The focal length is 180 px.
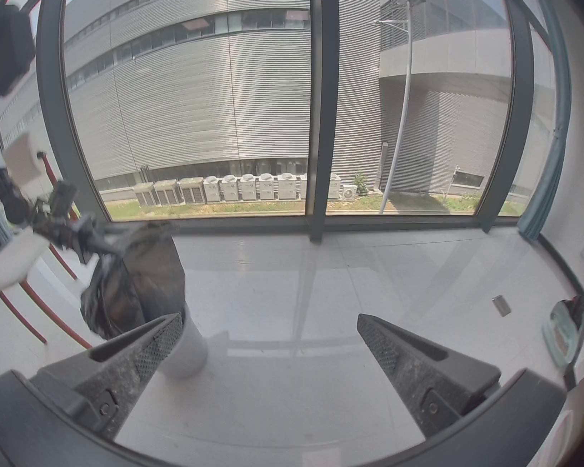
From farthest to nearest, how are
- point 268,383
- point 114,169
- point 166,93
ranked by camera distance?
point 114,169
point 166,93
point 268,383

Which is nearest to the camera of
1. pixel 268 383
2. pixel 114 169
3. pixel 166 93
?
pixel 268 383

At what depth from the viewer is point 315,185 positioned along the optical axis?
32.33 inches

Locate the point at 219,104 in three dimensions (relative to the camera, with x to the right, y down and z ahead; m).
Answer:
(-0.310, -0.578, 0.680)

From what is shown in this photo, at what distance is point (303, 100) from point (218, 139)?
1.435 feet

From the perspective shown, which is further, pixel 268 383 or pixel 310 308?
pixel 310 308

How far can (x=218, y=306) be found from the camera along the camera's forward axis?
670 millimetres

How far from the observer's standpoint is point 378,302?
0.708 metres

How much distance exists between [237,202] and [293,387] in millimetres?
897

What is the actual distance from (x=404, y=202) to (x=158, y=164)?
4.739 feet

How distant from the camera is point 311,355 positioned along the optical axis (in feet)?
1.811

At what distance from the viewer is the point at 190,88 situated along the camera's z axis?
0.610m

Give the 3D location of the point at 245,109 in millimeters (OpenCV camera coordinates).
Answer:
(-199, -556, 712)

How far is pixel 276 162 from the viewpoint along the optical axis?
887 mm

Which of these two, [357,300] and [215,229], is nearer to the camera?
[357,300]

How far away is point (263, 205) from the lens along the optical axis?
103.8 centimetres

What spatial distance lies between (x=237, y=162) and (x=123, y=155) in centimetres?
67.3

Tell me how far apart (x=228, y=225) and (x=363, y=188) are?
0.786 m

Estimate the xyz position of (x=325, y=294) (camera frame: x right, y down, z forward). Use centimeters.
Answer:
(13.7, 24.6, 74.3)

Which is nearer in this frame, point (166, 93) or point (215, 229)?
point (166, 93)

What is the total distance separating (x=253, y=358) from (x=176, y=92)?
44.13 inches

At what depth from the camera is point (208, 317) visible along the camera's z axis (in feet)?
2.068

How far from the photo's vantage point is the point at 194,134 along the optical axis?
746 mm
